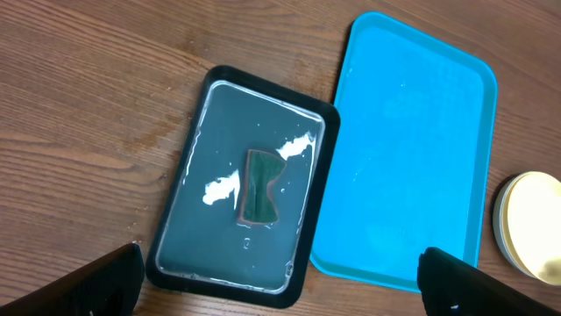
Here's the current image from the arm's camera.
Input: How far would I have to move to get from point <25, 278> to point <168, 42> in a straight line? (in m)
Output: 0.318 metres
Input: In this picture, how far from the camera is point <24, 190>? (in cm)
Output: 31.3 centimetres
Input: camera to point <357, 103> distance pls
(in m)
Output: 0.441 metres
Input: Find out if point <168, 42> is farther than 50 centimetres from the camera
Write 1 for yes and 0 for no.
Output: 0
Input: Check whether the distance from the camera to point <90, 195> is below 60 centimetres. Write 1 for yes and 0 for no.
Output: 1
